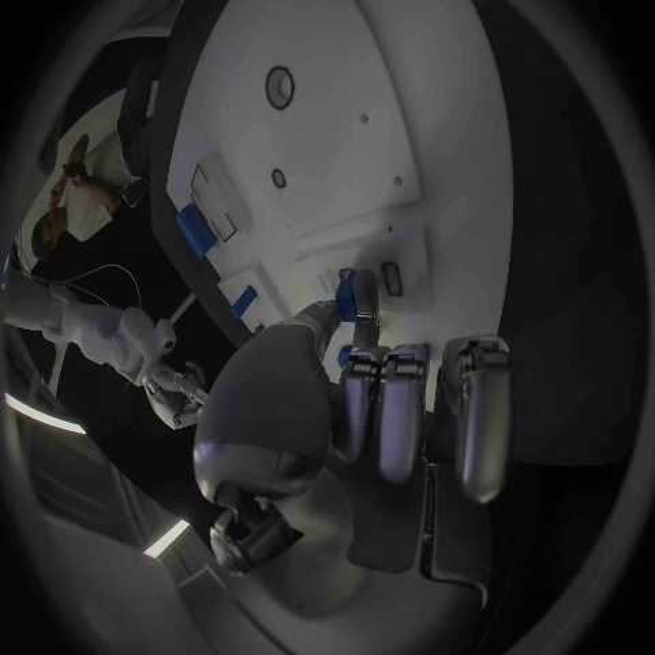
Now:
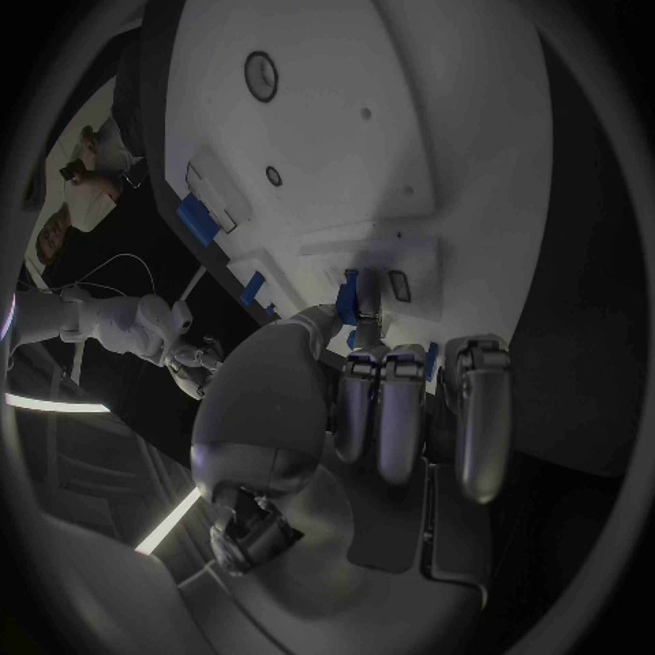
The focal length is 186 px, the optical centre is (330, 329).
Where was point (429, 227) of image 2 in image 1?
[416, 218]
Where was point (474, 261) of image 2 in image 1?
[457, 245]
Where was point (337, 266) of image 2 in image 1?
[332, 267]
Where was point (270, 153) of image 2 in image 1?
[278, 158]
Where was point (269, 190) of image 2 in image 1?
[272, 193]
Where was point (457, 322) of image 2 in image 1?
[447, 315]
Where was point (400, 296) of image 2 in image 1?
[392, 291]
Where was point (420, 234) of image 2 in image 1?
[409, 226]
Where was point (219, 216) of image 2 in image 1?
[218, 223]
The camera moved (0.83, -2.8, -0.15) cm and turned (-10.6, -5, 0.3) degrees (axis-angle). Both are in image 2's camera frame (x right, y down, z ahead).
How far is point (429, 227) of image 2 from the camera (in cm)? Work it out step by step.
Same point in image 1: (416, 218)
Lens distortion: too large to triangulate
Depth by eye ≈ 8.2 cm
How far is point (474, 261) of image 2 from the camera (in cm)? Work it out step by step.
Same point in image 1: (457, 245)
Lens distortion: too large to triangulate
Depth by eye ≈ 7.8 cm
